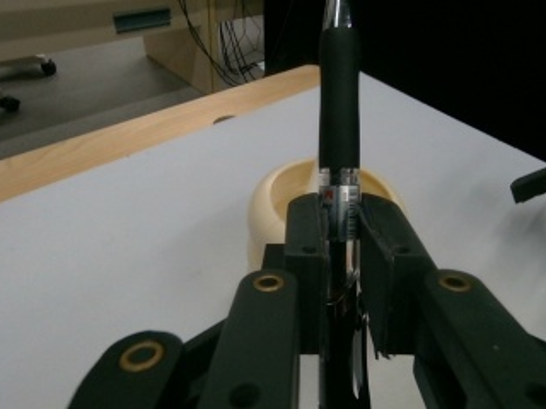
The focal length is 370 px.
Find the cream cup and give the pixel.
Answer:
(282, 200)

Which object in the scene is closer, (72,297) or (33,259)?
(72,297)

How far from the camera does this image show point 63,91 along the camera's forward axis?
1.662 meters

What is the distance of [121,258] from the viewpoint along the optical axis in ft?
1.014

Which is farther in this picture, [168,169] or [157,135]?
[157,135]

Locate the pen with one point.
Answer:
(342, 128)

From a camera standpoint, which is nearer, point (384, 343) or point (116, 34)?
point (384, 343)

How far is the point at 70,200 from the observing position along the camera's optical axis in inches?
13.90

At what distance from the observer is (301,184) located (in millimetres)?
266

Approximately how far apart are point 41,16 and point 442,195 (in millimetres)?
1310

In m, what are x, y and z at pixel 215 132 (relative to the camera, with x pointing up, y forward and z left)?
(0.087, 0.449, 0.067)

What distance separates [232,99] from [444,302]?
523mm

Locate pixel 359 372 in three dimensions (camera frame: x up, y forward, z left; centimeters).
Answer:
(-4.0, 8.5, -2.0)

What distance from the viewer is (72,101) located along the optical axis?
5.270 ft

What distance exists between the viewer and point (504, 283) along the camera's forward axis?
1.005ft

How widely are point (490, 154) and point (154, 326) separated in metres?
0.437

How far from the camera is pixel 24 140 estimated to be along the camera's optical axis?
1.397 metres

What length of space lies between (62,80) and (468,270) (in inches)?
74.74

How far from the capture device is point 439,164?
43.2 cm
